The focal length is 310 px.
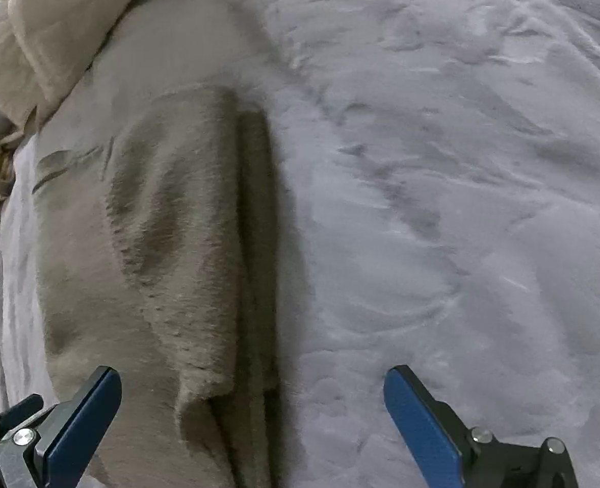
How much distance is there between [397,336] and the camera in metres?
0.123

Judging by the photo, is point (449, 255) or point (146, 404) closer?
point (449, 255)

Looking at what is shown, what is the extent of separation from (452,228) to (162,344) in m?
0.147

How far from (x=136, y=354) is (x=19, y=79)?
43.8 cm

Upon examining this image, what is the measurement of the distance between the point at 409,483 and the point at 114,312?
184 mm

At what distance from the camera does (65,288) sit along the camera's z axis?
181mm

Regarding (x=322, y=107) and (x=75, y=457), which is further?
(x=322, y=107)

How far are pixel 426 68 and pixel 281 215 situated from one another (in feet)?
0.340

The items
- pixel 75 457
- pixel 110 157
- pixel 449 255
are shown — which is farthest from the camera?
pixel 110 157

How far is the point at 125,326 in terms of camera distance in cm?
15.9

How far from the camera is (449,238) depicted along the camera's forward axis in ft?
0.388

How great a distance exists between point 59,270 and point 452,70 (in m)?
0.278

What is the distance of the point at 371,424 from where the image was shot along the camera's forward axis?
0.120 meters

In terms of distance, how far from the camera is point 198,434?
13.0 cm

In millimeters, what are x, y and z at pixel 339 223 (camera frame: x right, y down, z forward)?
(18, -9, 143)

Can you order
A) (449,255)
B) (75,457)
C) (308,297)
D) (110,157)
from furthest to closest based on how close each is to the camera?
1. (110,157)
2. (308,297)
3. (449,255)
4. (75,457)

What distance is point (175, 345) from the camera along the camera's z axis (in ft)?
0.457

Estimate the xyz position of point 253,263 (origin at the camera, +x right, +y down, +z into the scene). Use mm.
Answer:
(-24, 10, 157)

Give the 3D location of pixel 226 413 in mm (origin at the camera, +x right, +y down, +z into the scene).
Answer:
(-36, 86, 140)

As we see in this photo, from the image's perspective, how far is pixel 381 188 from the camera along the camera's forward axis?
135 mm

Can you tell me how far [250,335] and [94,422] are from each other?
0.291 ft

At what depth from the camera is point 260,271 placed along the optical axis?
15.6cm

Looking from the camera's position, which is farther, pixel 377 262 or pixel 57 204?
pixel 57 204
